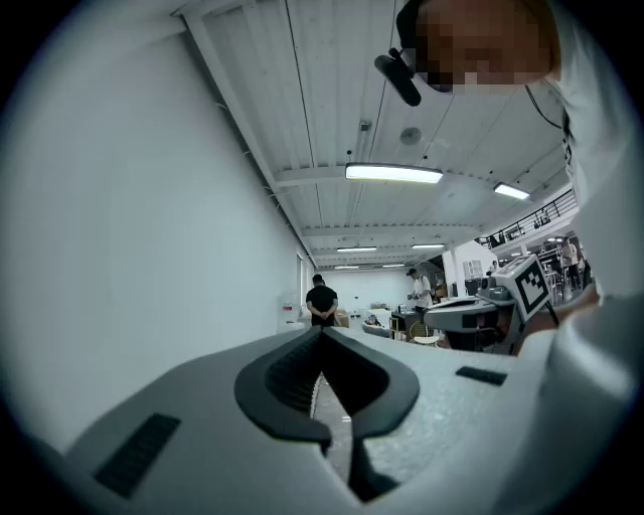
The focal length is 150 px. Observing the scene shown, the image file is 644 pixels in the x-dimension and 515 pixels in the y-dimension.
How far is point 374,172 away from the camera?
1606 mm

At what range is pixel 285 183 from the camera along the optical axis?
1.984 metres

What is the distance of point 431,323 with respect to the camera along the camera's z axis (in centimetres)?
17.2

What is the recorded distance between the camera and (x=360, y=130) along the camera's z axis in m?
1.399

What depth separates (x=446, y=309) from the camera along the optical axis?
169mm

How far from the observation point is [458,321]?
14.7 cm
